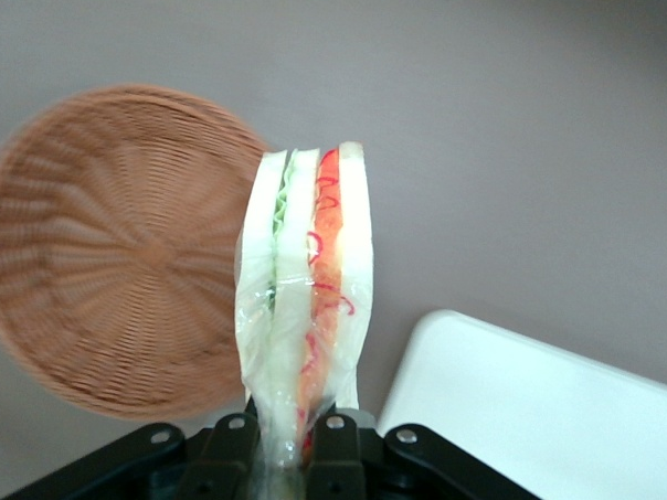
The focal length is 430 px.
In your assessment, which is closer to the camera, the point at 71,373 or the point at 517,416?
the point at 71,373

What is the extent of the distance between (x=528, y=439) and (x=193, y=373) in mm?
352

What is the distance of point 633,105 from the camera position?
427 millimetres

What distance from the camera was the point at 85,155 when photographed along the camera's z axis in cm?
39.5

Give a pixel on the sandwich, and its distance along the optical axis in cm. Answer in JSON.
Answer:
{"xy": [305, 302], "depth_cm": 14.3}

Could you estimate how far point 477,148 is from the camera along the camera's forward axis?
42.5cm

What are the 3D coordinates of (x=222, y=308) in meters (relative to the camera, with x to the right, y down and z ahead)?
(-0.108, 0.057, 0.415)

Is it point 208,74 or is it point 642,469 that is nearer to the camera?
point 208,74

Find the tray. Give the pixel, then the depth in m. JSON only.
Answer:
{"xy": [548, 412], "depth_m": 0.449}

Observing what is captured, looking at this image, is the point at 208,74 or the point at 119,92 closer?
the point at 119,92

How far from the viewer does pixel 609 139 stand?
42.9 centimetres

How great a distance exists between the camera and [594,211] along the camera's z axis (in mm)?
435

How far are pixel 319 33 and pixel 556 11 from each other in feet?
0.759

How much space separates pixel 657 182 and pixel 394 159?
27.0cm

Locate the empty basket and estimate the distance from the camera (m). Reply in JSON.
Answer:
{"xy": [107, 247], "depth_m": 0.409}

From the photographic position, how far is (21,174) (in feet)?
1.221

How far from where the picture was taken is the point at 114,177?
0.404 meters

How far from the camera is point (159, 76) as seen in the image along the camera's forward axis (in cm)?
40.9

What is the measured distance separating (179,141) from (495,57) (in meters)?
0.316

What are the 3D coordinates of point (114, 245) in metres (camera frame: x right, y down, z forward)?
(-0.211, -0.004, 0.409)
